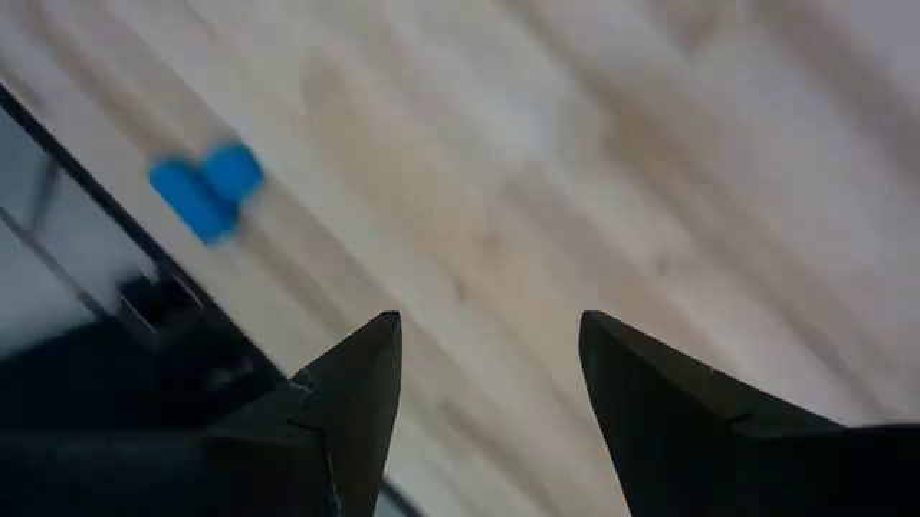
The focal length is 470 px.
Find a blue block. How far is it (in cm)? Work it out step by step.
Position in the image: (206, 210)
Edge pixels: (158, 162), (227, 231)
Size in pixels = sqrt((227 - 158)^2 + (231 - 162)^2) = 98 px
Physical size: about 7.2 cm
Distance = focal length * physical size / size in pixels = 470 * 7.2 / 98 = 34.5 cm
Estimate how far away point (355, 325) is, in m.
0.346
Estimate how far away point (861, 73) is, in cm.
19.4
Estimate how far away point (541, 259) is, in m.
0.274
